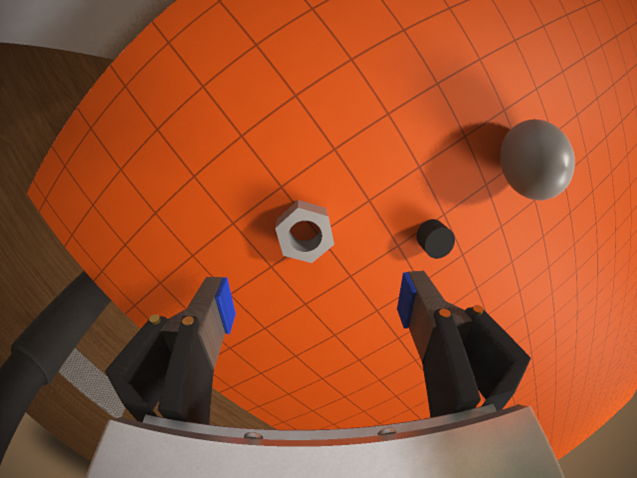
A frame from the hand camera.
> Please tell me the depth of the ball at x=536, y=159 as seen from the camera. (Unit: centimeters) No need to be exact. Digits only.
16
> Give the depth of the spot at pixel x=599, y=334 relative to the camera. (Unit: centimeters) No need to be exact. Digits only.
35
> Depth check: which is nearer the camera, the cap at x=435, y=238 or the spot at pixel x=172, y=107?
spot at pixel x=172, y=107
